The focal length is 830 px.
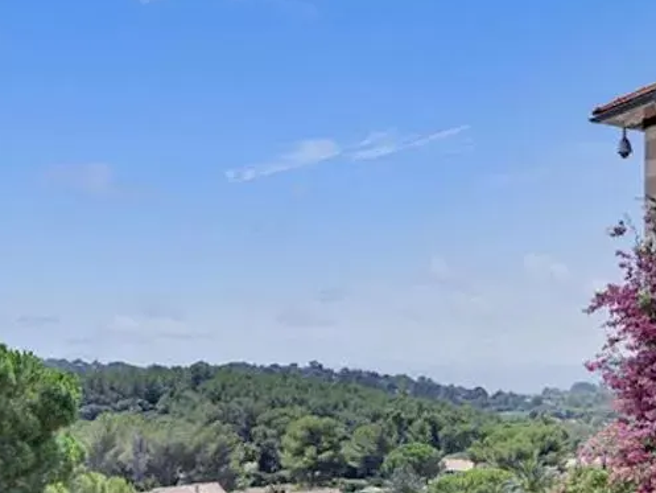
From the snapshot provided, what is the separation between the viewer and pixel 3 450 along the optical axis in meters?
20.9

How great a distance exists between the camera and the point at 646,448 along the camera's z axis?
1093 centimetres

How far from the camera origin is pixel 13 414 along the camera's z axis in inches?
832

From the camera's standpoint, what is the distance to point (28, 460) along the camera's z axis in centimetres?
2113

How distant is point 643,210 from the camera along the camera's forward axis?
1203 centimetres

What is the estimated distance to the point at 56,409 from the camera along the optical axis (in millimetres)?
22053

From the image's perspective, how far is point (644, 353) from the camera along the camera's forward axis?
1118cm
